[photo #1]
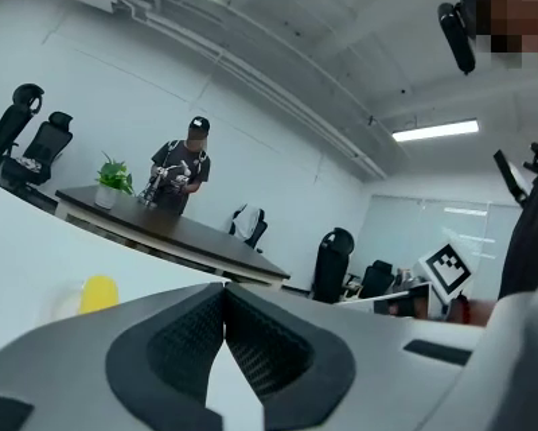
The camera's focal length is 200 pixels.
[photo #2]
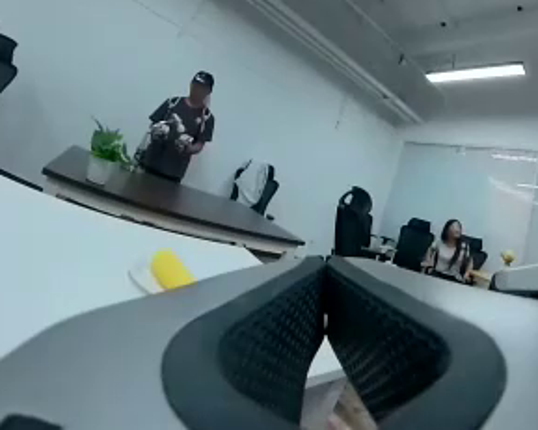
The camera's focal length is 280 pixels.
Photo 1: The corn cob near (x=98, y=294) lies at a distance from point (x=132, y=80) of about three hundred twelve centimetres.
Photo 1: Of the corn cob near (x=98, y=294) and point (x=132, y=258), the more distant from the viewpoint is point (x=132, y=258).
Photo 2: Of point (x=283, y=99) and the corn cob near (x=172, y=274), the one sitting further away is point (x=283, y=99).
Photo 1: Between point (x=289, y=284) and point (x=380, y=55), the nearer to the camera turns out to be point (x=380, y=55).
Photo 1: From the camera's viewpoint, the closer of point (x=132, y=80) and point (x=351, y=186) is point (x=132, y=80).
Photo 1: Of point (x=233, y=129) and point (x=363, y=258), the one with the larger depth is point (x=363, y=258).
